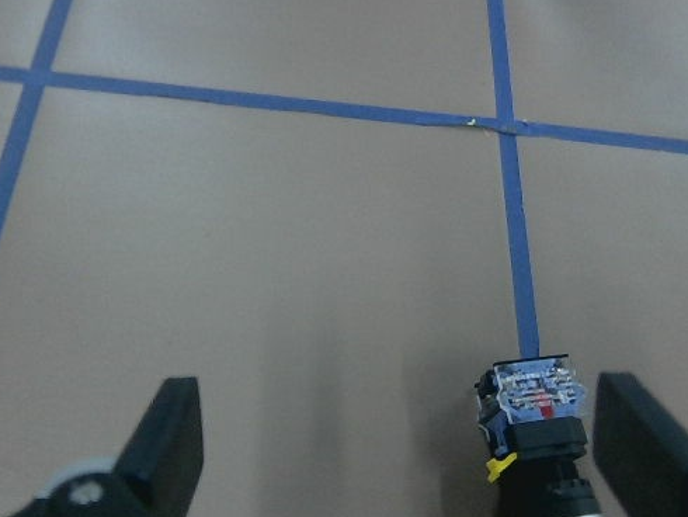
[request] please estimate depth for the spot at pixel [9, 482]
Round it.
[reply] 24 cm
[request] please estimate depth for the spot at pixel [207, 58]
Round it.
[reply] 35 cm
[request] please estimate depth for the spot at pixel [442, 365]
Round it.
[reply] 29 cm
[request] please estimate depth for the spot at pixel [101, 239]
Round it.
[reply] 29 cm
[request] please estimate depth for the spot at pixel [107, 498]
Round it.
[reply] 10 cm
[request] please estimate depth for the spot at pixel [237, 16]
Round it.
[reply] 37 cm
